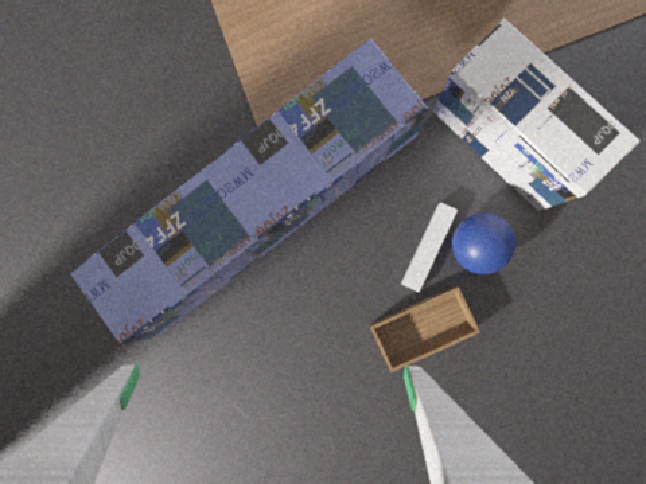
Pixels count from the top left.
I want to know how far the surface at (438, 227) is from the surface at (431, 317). 6.7 cm
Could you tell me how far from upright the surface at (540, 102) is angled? 90°
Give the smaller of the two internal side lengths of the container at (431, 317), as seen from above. 3.1 cm
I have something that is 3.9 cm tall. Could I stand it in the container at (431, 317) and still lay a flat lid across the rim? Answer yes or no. No
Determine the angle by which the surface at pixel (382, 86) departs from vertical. 90°
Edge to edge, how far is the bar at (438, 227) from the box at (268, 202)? 5.1 cm
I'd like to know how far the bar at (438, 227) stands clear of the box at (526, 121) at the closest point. 4.3 cm
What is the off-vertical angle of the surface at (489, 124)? 0°
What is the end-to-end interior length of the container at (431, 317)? 6.5 cm
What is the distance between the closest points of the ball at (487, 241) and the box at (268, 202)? 7.1 cm
